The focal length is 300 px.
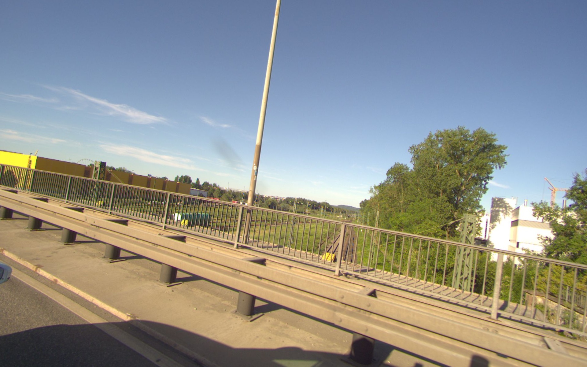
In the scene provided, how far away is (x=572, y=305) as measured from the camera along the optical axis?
692 inches

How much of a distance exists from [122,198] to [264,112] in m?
5.26

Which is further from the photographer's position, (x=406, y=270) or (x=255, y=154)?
(x=406, y=270)

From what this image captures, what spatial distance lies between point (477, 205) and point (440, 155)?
16.8 m

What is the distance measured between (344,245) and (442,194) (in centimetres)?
8148

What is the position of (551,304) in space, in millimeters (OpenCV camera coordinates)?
(16990, 7145, 19936)

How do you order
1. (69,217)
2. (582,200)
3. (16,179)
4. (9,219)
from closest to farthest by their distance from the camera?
(69,217), (9,219), (16,179), (582,200)

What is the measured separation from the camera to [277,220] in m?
6.49

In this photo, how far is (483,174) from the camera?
256ft

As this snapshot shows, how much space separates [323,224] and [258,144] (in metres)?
2.61

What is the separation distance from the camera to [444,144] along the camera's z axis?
78.0m

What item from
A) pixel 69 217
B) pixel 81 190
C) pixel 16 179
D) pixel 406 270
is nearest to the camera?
pixel 69 217

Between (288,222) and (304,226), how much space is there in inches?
15.5

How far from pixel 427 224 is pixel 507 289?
18514mm

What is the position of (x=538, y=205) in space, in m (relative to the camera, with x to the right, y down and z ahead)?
(22.54, 1.22, 27.88)

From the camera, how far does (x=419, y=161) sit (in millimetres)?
79961

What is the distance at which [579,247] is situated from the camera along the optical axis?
23615 millimetres

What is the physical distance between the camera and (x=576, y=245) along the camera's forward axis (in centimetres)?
2385

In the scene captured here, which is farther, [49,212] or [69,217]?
[49,212]

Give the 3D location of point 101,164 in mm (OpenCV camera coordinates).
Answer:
(-9918, -1338, 15470)

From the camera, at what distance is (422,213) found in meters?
47.0

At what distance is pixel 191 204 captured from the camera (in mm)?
7700

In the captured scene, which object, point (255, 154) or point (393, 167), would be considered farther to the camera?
point (393, 167)
